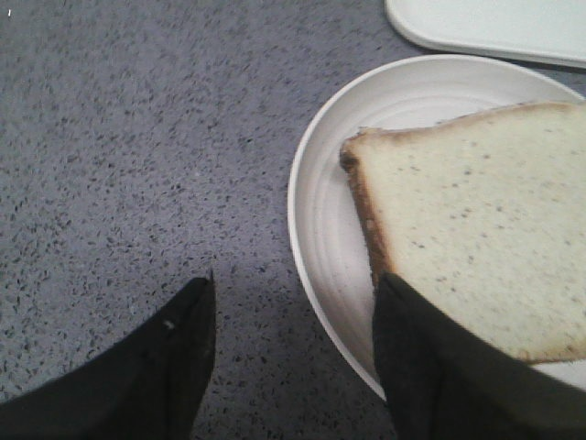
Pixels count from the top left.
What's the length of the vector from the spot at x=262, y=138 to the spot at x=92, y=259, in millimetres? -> about 106mm
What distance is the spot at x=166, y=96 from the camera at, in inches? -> about 10in
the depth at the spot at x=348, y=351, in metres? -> about 0.18m
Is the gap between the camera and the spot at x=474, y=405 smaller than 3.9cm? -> no
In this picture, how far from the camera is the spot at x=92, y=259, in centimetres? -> about 21cm
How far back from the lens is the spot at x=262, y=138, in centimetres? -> about 25cm
